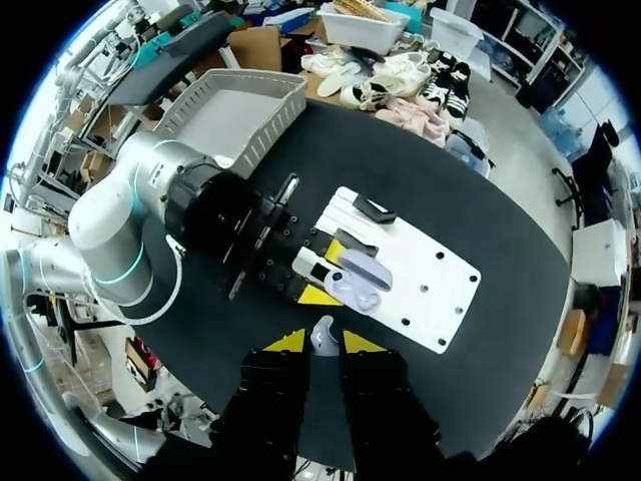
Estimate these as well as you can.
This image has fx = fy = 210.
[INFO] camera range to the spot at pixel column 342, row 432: 29.3 cm
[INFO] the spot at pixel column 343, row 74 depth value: 62.5 cm
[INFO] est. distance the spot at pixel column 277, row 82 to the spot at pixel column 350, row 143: 22.3 cm
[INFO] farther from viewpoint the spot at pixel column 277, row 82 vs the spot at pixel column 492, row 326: the spot at pixel column 277, row 82
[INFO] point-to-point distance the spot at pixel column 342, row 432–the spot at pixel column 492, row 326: 35.2 cm
